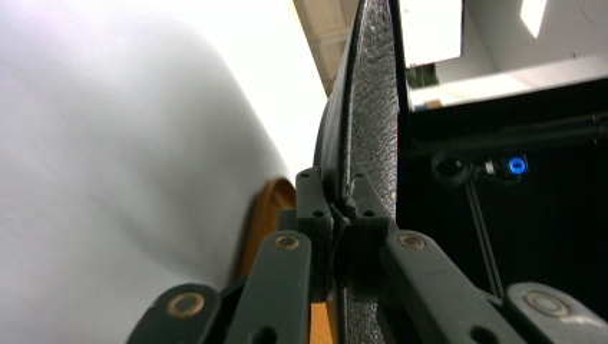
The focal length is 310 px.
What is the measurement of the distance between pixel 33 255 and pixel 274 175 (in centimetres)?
17.2

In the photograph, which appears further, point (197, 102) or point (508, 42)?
point (508, 42)

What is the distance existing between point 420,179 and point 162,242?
1243 millimetres

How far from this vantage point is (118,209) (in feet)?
0.378

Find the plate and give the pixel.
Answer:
(369, 113)

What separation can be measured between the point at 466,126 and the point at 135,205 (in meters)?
1.305

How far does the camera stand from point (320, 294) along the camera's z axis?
0.274ft

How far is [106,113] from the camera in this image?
0.376ft

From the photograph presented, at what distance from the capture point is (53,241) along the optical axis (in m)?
0.094

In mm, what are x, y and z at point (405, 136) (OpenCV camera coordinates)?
(412, -146, 1276)

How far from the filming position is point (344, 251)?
0.278ft

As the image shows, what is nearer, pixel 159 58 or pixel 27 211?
pixel 27 211

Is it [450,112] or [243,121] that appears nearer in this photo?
[243,121]

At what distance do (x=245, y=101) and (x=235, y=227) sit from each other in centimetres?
8.8

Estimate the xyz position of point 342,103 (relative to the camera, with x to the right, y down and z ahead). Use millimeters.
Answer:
(12, -22, 100)

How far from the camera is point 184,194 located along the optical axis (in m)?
0.149

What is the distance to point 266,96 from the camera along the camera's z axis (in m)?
0.251

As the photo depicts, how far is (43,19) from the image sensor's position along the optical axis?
0.320 feet
